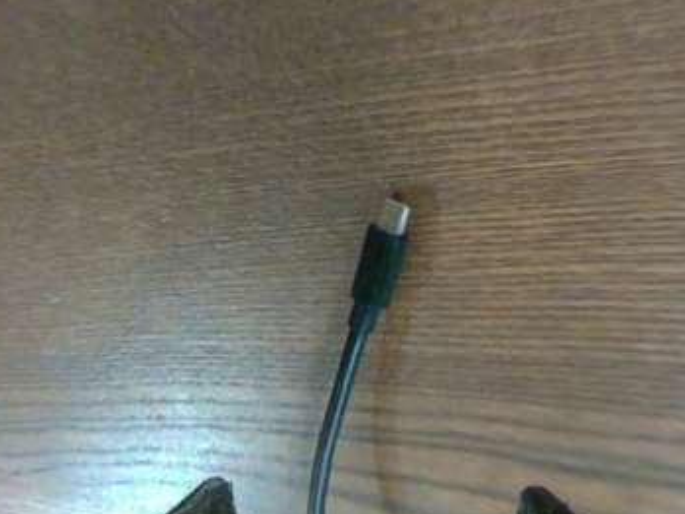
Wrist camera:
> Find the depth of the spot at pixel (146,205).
Around 0.186 m.
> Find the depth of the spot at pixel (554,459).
Around 0.147 m.
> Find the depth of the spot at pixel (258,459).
Around 0.187 m.
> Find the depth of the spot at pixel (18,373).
Around 0.228 m.
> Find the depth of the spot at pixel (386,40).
Around 0.145 m.
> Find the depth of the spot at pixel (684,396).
Around 0.131 m.
